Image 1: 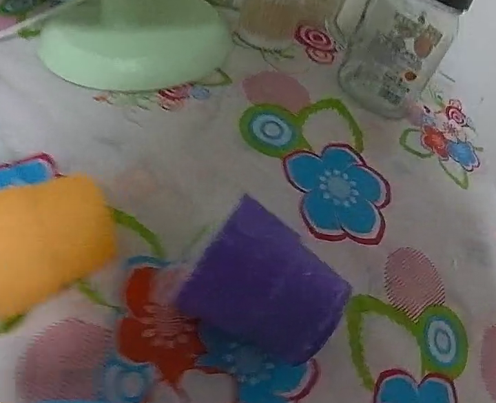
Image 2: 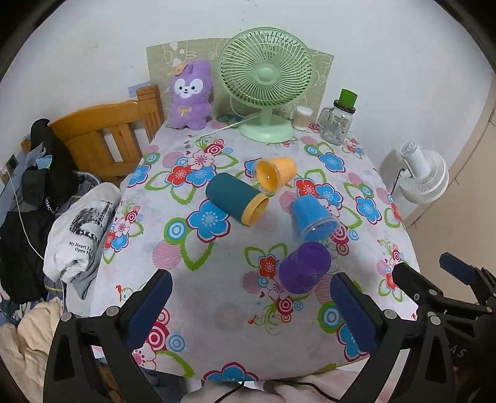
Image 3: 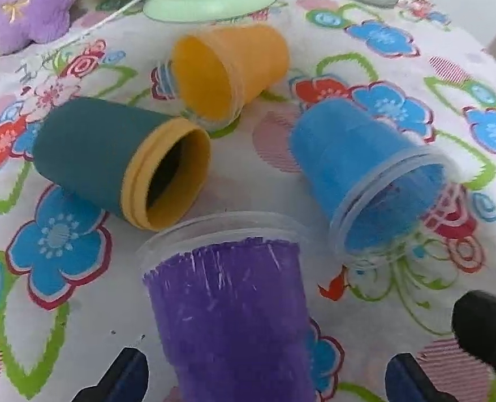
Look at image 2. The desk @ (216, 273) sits 30.2 cm from the camera.
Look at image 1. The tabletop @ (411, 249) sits 29.4 cm from the camera.
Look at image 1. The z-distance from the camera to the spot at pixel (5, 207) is 17.2 cm.
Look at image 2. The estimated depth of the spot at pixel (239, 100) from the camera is 41.4 cm.
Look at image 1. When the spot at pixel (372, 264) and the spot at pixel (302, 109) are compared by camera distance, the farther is the spot at pixel (302, 109).
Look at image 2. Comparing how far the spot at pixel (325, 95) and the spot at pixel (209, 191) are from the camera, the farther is the spot at pixel (325, 95).
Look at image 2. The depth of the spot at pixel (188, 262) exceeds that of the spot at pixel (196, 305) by 4.0 cm.
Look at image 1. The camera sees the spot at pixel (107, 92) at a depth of 32.0 cm.
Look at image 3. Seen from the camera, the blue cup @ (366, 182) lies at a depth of 14.3 cm.
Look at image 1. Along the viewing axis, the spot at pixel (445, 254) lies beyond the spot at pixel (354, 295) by 4.0 cm.
